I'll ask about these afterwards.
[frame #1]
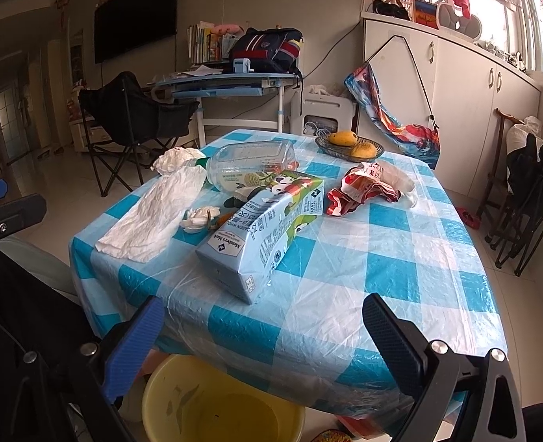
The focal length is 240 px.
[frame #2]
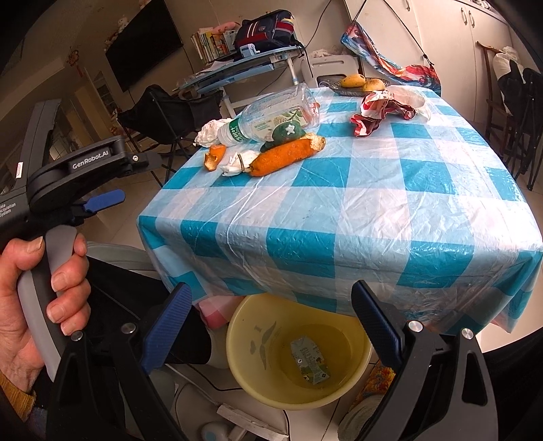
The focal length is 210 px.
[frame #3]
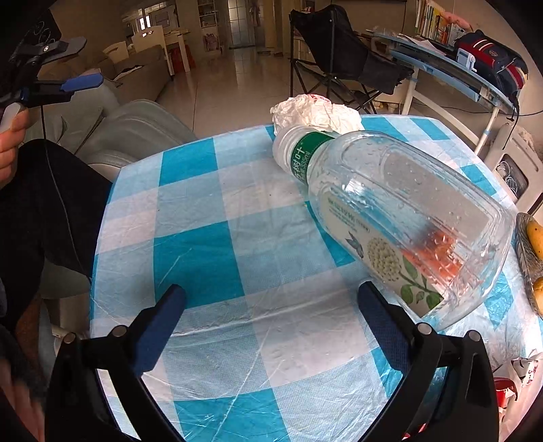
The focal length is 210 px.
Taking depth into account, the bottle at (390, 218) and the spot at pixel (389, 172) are 2.1 centimetres apart.
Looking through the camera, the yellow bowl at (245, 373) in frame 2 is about 25.4 centimetres away.
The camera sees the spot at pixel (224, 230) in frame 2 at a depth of 18.6 centimetres.
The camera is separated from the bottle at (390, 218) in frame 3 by 6.9 centimetres.
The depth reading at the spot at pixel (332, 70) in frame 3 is 65.1 centimetres.
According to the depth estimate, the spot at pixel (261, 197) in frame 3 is 14.7 centimetres from the camera.
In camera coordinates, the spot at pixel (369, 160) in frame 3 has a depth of 8.2 centimetres.
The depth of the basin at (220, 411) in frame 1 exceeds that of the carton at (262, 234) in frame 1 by 20.3 centimetres.
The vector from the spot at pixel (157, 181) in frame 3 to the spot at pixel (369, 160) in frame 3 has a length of 16.5 centimetres.
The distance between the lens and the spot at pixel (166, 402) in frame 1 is 26.8 centimetres.
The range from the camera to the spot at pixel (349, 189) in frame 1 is 29.8 centimetres.
